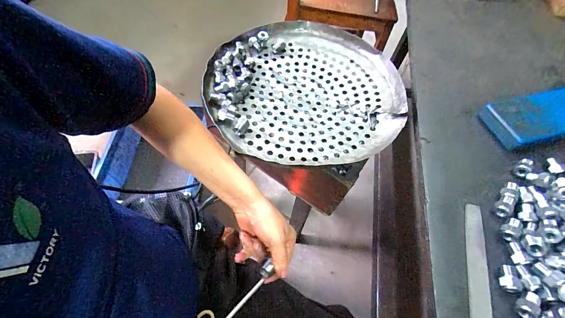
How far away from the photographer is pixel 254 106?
0.55 metres

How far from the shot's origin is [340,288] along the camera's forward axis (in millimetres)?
897

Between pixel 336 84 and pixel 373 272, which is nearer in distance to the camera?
pixel 336 84

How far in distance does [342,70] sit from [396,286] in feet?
1.92

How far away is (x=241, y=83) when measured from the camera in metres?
0.54

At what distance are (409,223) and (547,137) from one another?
0.37m

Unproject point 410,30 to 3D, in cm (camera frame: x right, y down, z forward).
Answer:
(30.2, -30.2, 65.6)

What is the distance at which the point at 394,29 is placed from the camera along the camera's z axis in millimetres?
949

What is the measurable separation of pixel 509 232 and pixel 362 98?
0.33 m

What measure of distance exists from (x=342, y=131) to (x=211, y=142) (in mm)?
266

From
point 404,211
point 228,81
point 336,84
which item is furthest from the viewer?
point 404,211

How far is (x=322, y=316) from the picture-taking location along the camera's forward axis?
0.48m

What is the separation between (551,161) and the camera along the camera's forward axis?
0.45 m

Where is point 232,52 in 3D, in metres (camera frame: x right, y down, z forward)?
(-0.105, -0.225, 0.587)

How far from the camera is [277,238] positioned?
1.198ft

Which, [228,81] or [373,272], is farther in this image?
[373,272]

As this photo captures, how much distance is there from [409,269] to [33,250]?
787mm

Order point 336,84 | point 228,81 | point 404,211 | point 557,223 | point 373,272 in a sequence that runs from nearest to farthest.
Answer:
point 557,223 < point 228,81 < point 336,84 < point 404,211 < point 373,272

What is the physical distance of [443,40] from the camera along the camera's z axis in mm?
642

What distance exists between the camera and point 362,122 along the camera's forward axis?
21.44 inches

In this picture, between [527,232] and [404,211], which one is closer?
[527,232]

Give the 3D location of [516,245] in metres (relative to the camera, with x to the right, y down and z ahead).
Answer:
(0.308, 0.114, 0.366)

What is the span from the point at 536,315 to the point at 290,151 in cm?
37.7
